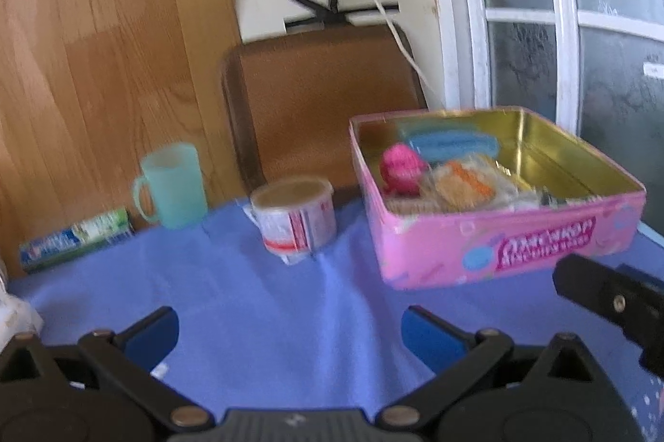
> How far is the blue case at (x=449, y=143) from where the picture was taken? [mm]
It's roughly 474 mm from the lens.
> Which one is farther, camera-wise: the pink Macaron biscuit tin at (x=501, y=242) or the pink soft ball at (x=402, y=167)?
The pink soft ball, by depth.
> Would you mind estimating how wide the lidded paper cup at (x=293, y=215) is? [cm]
8.6 cm wide.
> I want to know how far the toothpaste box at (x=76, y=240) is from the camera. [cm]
Roughly 43.9 cm.
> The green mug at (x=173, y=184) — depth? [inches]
Its depth is about 17.1 in.
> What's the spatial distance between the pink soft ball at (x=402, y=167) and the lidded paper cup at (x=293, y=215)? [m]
Around 0.143 m.
